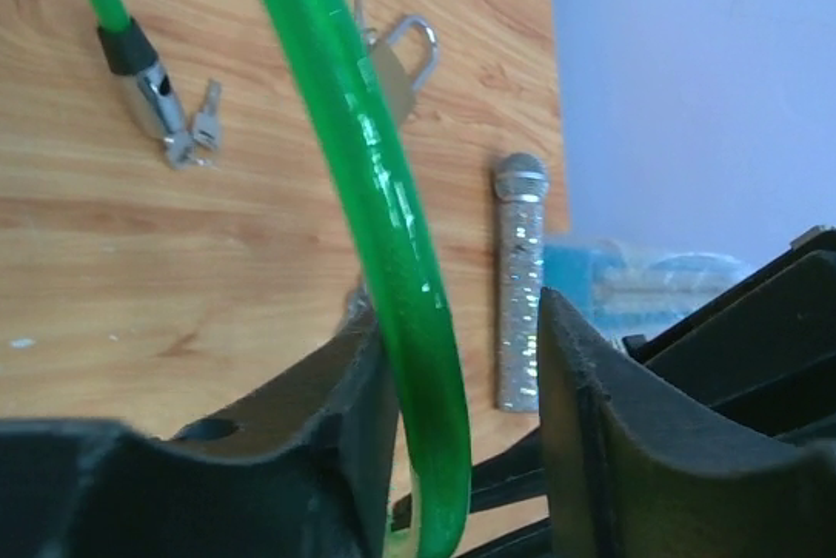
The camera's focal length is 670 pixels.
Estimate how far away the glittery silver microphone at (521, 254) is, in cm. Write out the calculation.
True span: about 22.9 cm
Edges: (521, 153), (521, 412)
Apparent span = 412 - 153 = 259 px
Distance from the camera = focal length * true span / apparent span = 670 * 22.9 / 259 = 59.2 cm
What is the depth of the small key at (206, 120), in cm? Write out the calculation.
True span: about 3.2 cm
Edges: (206, 90), (206, 148)
Apparent span = 148 - 90 = 58 px
Distance from the camera = focal length * true span / apparent span = 670 * 3.2 / 58 = 37.0 cm
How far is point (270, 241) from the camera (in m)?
0.389
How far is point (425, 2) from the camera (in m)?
0.560
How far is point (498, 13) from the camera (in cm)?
67.4
